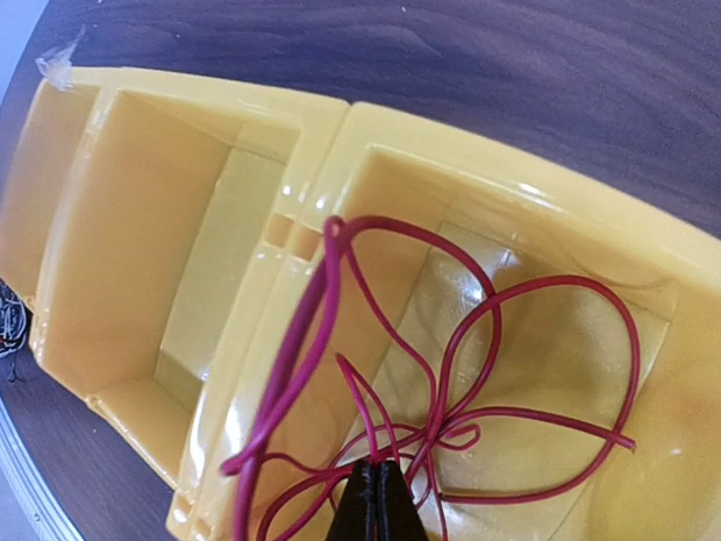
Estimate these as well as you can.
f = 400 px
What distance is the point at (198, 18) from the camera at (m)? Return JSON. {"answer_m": 0.234}
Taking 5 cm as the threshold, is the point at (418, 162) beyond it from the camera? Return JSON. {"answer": true}
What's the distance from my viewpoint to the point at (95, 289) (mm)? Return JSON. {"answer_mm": 156}
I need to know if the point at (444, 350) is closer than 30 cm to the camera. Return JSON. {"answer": true}
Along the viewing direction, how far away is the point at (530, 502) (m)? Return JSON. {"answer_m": 0.126}
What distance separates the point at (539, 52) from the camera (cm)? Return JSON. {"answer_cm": 14.2}
